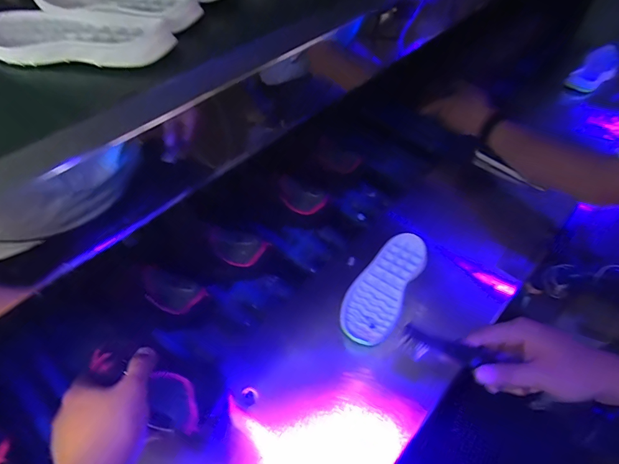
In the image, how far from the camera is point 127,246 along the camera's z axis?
56.5cm

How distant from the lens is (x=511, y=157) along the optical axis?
698 mm

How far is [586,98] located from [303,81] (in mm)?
668

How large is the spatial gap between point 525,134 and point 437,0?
58.7cm

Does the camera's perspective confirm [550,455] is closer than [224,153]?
Yes

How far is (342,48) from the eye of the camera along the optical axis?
81.4cm

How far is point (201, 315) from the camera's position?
0.59 m

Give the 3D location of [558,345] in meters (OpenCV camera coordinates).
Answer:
(0.249, 0.114, 0.384)

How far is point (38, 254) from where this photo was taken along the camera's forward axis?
81.7 cm

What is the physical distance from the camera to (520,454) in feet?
1.78

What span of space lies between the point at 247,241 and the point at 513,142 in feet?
1.59

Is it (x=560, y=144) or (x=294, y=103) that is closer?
(x=560, y=144)

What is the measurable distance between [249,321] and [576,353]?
0.43 meters

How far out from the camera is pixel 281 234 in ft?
2.42

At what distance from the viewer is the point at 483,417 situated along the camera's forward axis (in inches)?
21.97

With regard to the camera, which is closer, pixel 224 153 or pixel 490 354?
pixel 490 354

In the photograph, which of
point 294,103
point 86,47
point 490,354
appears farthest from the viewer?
point 294,103

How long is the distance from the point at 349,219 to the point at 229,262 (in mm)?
262

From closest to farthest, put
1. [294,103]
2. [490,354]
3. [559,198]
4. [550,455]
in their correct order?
[490,354], [550,455], [559,198], [294,103]

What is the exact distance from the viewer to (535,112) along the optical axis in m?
0.87

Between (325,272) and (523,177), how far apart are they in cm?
42.8

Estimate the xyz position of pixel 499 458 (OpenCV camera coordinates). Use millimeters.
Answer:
(273, 325, 552)

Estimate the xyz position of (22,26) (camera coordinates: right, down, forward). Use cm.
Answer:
(-30.7, -21.9, 41.4)
